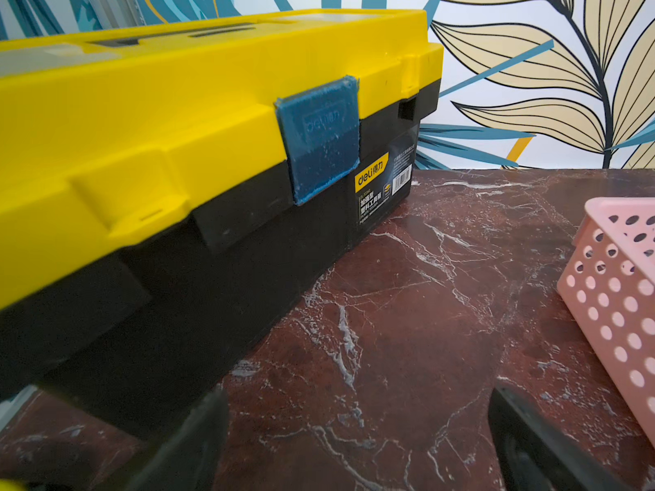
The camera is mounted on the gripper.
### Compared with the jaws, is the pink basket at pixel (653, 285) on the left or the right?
The pink basket at pixel (653, 285)? right.

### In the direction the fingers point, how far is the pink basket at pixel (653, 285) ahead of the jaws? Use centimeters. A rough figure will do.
Approximately 6 centimeters.

